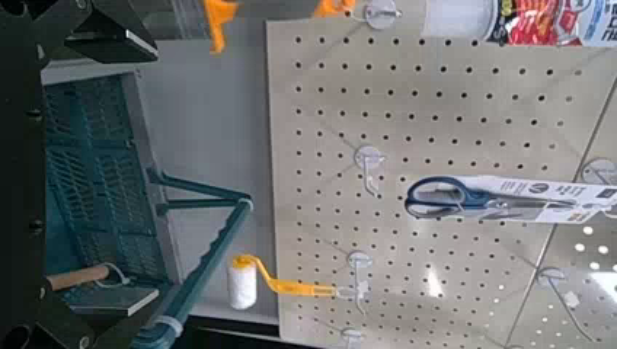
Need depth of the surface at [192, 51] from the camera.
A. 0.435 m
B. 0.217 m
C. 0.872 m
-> A.
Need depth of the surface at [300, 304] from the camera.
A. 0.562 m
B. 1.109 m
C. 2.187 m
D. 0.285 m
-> A.
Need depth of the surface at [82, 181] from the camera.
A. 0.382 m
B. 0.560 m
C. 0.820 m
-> A.
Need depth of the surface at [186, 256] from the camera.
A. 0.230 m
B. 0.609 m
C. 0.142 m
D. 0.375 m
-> B.
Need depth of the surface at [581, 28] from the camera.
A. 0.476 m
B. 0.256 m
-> B.
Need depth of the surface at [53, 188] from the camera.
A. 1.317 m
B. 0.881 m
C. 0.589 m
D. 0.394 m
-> D.
